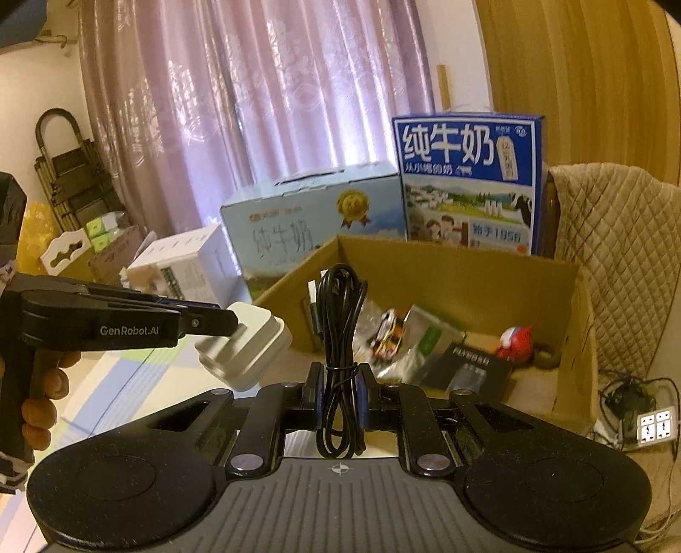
Query: Check if point (240, 103) is closer to camera than point (486, 123). (yes/no)
Result: no
Query: Which object, point (235, 285) or point (299, 100), has more distance to the camera?
Result: point (299, 100)
Query: whats closer to the camera point (247, 127) or point (360, 348)
Result: point (360, 348)
Query: Tell me the distance from the camera to point (493, 155). Give it in inches.
Result: approximately 13.9 inches
Query: Estimate how far point (240, 103) lies from point (299, 100) in the physical scene. Give it in inches.
Result: approximately 10.3 inches
Query: How far from point (360, 348) is point (247, 127)? Give it in inches.
Result: approximately 48.8 inches
